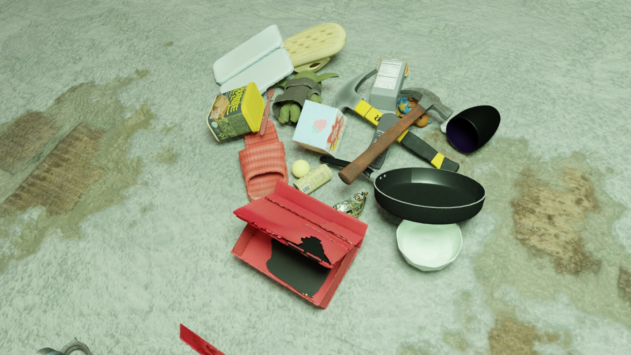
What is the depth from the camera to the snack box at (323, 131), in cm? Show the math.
Edges: (329, 105), (314, 151)
Real size parallel to the image plane ≈ 10.4 cm
Size in pixels = √((329 - 314)² + (151 - 105)²) = 48 px
Focal length ≈ 450 px
Depth = focal length · real size / size in pixels = 450 · 10.4 / 48 = 97.5 cm
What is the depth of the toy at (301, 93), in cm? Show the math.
Edges: (278, 121), (336, 73)
Real size parallel to the image plane ≈ 17.7 cm
Size in pixels = √((336 - 278)² + (121 - 73)²) = 75 px
Depth = focal length · real size / size in pixels = 450 · 17.7 / 75 = 106.2 cm
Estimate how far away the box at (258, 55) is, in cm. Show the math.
Edges: (220, 91), (285, 49)
Real size parallel to the image plane ≈ 19.9 cm
Size in pixels = √((285 - 220)² + (91 - 49)²) = 77 px
Depth = focal length · real size / size in pixels = 450 · 19.9 / 77 = 116.3 cm
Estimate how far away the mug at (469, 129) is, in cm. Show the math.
Edges: (449, 143), (498, 111)
Real size parallel to the image plane ≈ 12.6 cm
Size in pixels = √((498 - 449)² + (143 - 111)²) = 59 px
Depth = focal length · real size / size in pixels = 450 · 12.6 / 59 = 96.1 cm
